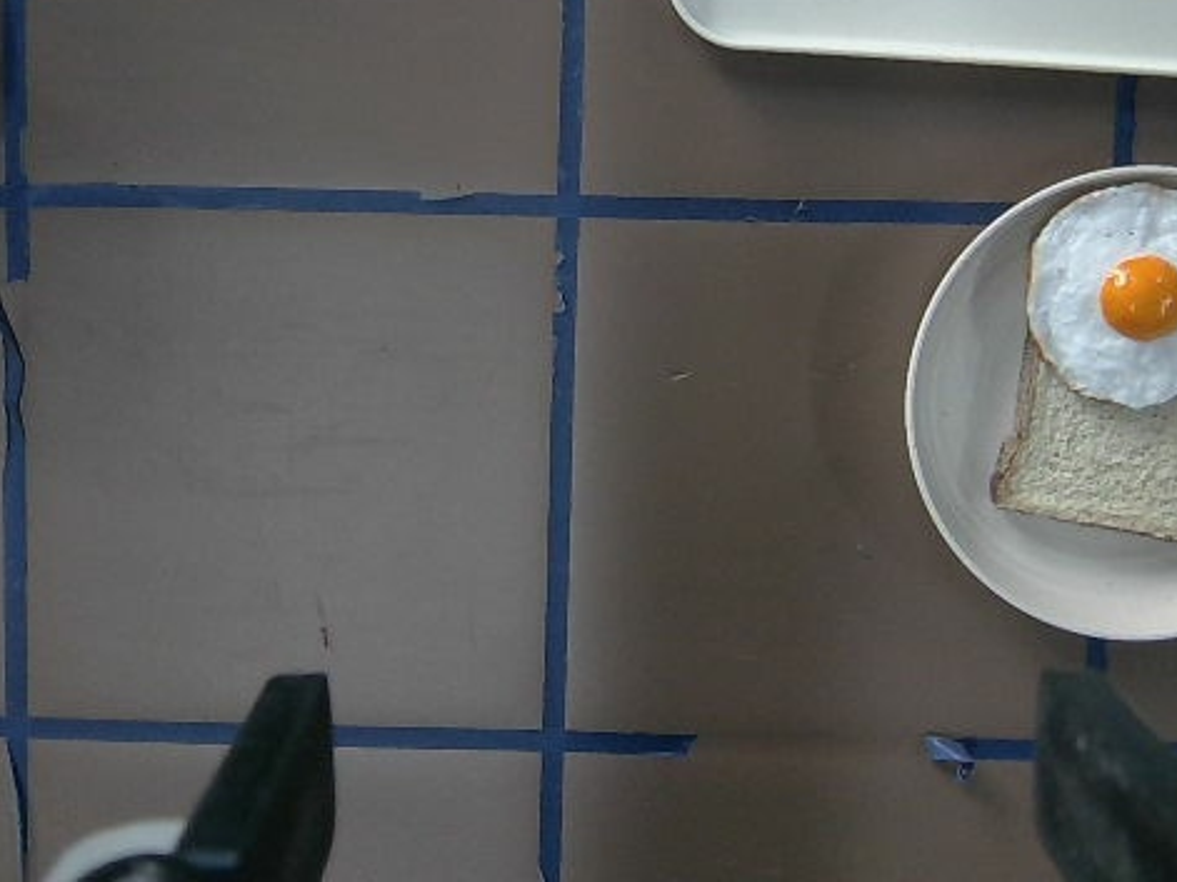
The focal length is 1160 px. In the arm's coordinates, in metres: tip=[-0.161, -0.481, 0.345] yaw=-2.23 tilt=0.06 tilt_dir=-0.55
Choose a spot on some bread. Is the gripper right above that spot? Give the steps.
Bread: pixel (1168, 470)
Where the gripper would land: (618, 378)
Offset right in the picture ≈ 0.234 m
Offset up in the picture ≈ -0.040 m
Picture right, in the arm's axes = (cos(yaw), sin(yaw)) = (cos(-2.23), sin(-2.23)) = (-0.612, -0.790)
Picture up, in the arm's axes = (-sin(yaw), cos(yaw)) = (0.790, -0.612)
Move = offset right · picture right + offset up · picture up = 0.234 · (-0.612, -0.790) + (-0.040) · (0.790, -0.612) = (-0.175, -0.160) m
Goal = tip + move = (-0.161, -0.481) + (-0.175, -0.160) = (-0.336, -0.641) m
Distance to move = √((-0.175)² + (-0.160)²) = 0.237 m
Lined up (within 0.02 m)? 0.237 ≥ 0.02, so no
